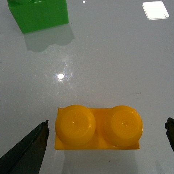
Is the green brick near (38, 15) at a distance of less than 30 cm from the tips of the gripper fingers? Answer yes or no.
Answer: yes
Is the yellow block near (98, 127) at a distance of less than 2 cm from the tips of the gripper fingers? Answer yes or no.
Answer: yes
